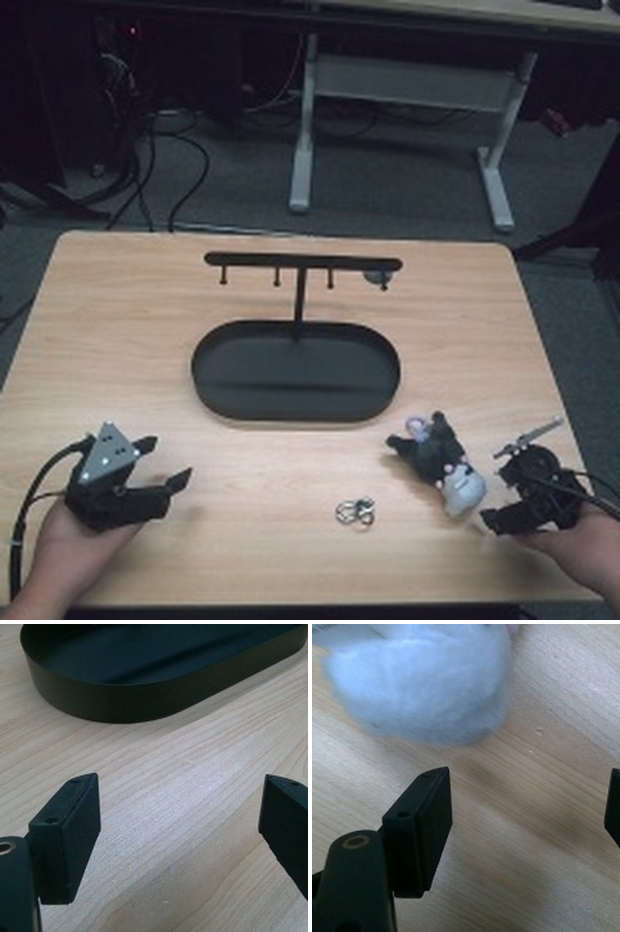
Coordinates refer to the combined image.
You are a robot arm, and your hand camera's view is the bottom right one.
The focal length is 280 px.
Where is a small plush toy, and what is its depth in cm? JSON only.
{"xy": [421, 685], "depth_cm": 6.6}
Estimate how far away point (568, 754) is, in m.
0.118
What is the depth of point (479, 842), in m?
0.119
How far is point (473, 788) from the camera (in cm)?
11.7
